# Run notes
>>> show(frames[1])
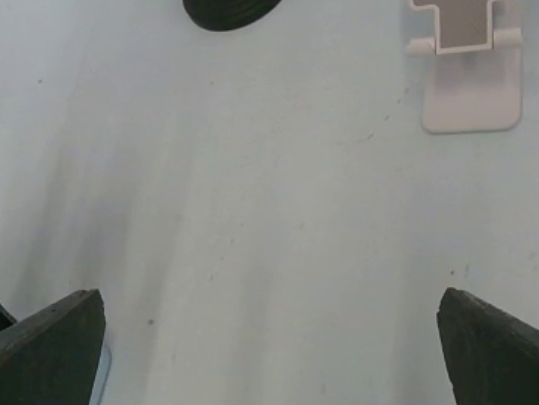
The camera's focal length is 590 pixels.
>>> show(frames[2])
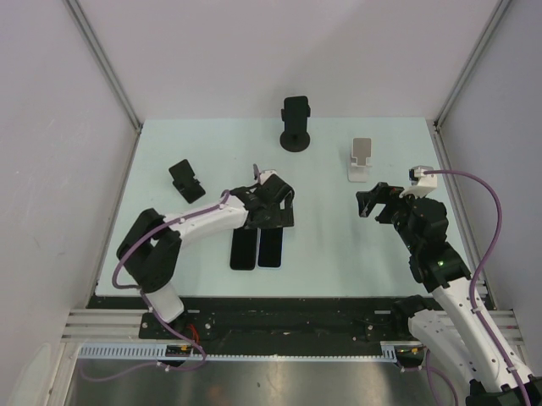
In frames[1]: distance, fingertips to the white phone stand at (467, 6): 0.29 m.
